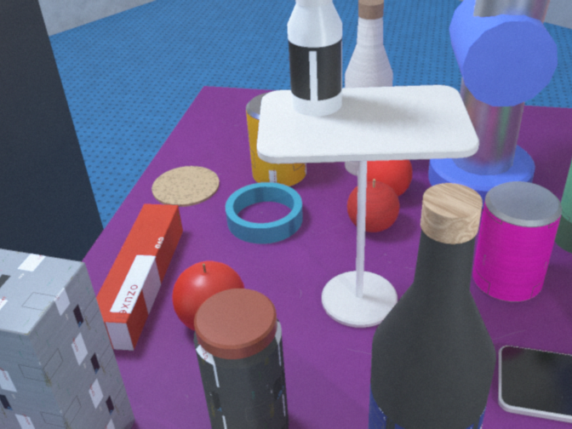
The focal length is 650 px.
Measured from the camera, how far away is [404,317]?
0.375 m

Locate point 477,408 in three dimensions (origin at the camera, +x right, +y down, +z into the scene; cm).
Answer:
(11.6, 11.8, 39.2)

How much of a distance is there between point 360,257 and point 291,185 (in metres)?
0.237

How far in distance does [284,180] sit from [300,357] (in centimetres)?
28.7

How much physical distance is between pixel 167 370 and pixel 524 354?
1.133 feet

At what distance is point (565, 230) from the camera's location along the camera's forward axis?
28.80 inches

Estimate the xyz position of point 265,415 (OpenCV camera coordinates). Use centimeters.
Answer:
(-1.6, 16.1, 52.1)

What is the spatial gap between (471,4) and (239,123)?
40.7 centimetres

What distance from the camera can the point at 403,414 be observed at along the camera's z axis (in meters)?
0.393

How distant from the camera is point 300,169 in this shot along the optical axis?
2.834 ft

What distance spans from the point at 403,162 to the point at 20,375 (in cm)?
51.3

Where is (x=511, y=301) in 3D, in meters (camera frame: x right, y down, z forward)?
(0.238, 0.092, 0.678)

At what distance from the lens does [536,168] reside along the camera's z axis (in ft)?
2.882

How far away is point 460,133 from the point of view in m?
0.533

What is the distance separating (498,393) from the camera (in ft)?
1.937

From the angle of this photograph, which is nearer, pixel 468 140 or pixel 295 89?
pixel 468 140

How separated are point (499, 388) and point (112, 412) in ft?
1.124

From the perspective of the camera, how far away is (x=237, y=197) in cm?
82.0

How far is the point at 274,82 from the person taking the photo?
9.345 ft
